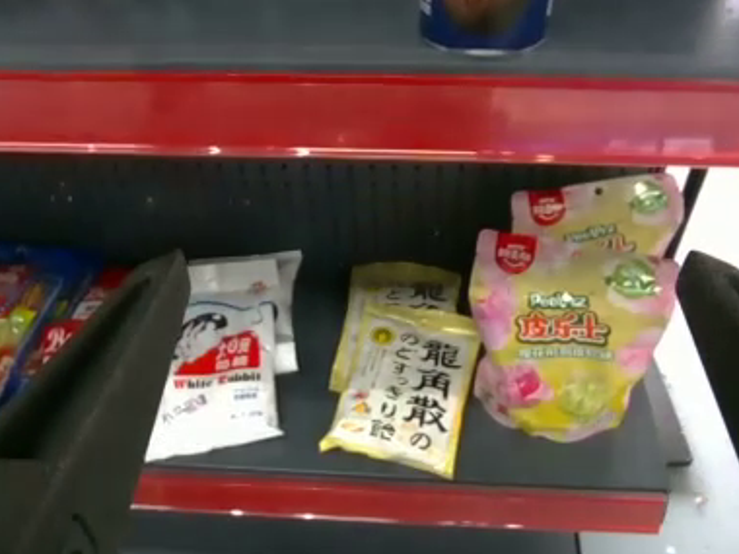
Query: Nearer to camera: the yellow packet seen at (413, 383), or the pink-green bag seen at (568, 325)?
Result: pink-green bag
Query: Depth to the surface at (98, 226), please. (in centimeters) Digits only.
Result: 80.8
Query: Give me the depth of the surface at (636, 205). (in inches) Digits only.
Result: 24.2
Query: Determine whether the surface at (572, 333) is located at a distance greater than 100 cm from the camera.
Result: No
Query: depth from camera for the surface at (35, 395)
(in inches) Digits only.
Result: 3.4
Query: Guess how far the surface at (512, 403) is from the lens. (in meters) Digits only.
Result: 0.623
